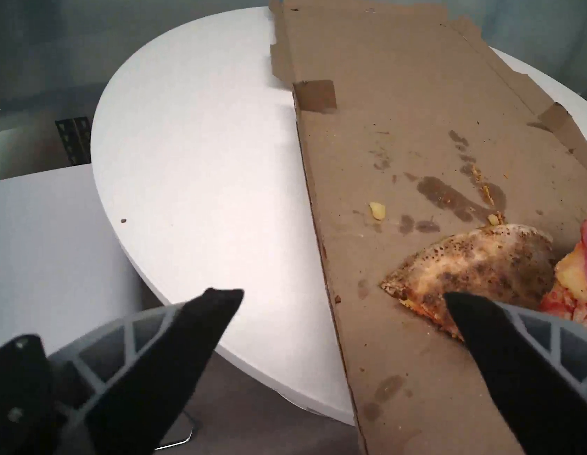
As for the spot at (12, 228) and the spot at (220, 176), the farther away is the spot at (12, 228).
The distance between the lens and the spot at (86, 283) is 559 millimetres.
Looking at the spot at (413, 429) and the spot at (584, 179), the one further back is the spot at (584, 179).
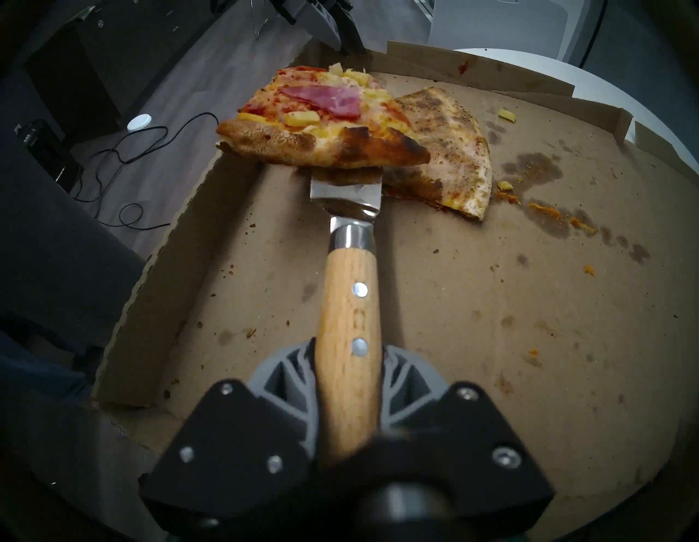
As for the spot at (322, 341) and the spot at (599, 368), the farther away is the spot at (599, 368).
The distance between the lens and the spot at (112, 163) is 1360 millimetres.
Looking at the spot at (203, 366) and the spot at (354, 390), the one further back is the spot at (203, 366).
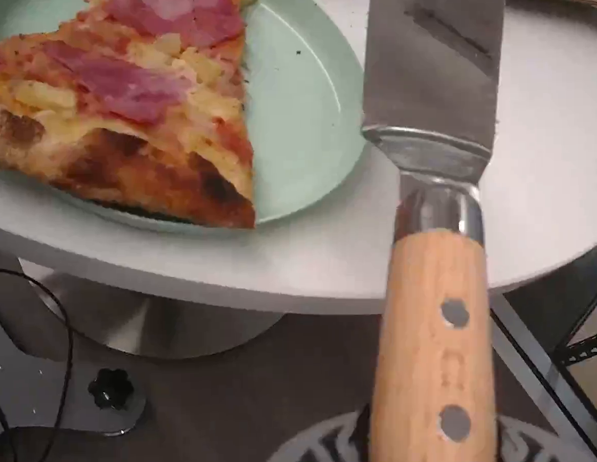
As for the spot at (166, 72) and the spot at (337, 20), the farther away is the spot at (337, 20).
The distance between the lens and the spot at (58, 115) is 192 millimetres.
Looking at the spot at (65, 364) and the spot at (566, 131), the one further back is the spot at (65, 364).
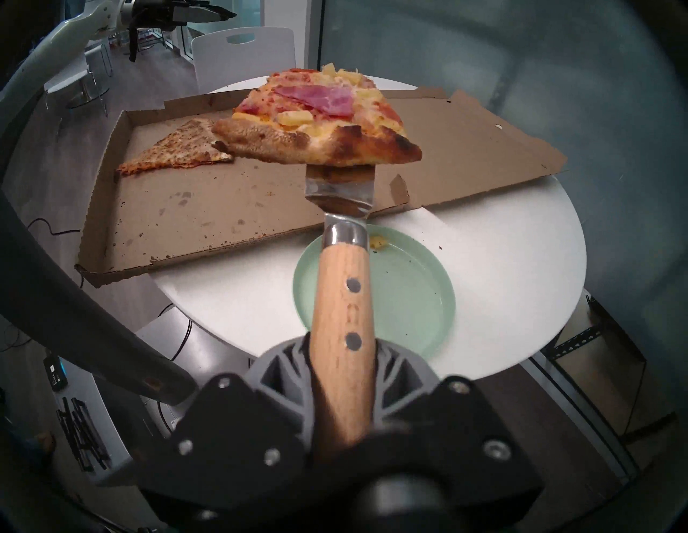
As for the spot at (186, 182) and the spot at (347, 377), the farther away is the spot at (186, 182).
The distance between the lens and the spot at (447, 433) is 57 millimetres.
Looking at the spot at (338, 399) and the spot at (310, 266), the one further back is the spot at (310, 266).
